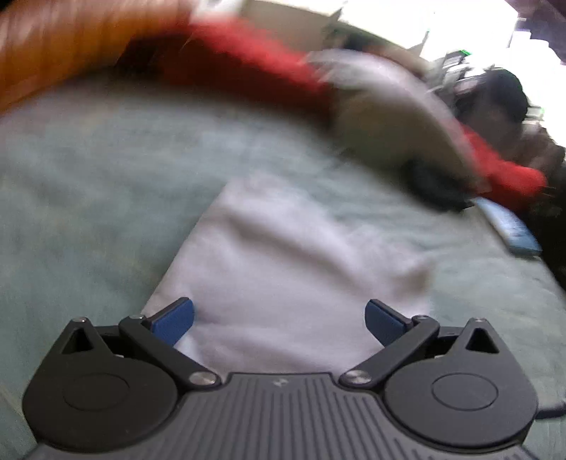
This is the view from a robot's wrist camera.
estimated 3D distance, the garment at x=283, y=269 to pixel x=148, y=151 - 247 millimeters.
distance from camera to the garment at x=283, y=269 - 186 millimeters.
deeper of pixel x=148, y=151 and pixel x=292, y=107 - Pixel x=292, y=107.
depth reading for pixel x=239, y=384 - 60 millimeters.
